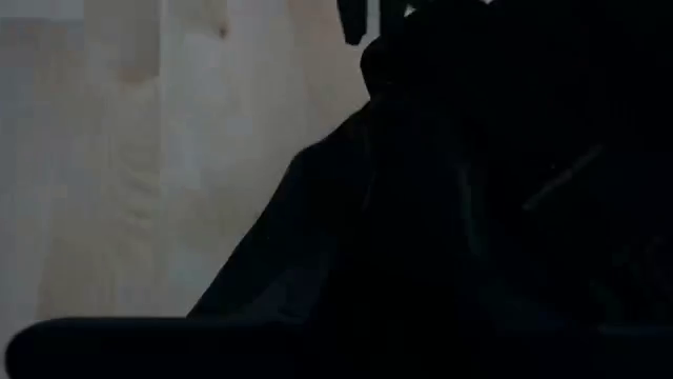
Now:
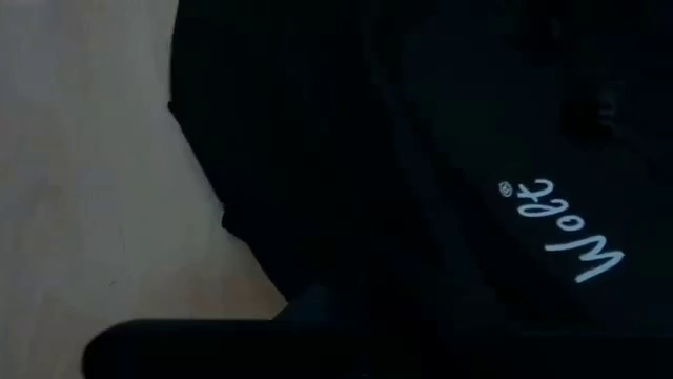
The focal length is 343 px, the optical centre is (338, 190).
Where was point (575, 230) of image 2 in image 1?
out of view
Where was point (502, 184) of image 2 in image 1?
out of view
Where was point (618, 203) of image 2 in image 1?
out of view
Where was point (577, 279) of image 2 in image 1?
out of view
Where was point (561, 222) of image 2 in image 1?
out of view
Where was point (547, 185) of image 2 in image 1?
out of view
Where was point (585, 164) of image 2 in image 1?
out of view
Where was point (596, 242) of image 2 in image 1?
out of view
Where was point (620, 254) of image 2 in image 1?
out of view
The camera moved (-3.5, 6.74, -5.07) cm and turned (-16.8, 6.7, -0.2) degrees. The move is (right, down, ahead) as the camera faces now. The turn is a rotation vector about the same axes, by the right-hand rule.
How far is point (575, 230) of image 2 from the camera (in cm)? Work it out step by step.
In image 1: out of view, so can't triangulate
Depth ≈ 14.1 cm
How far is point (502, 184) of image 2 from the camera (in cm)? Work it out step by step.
In image 1: out of view, so can't triangulate
Depth ≈ 14.4 cm
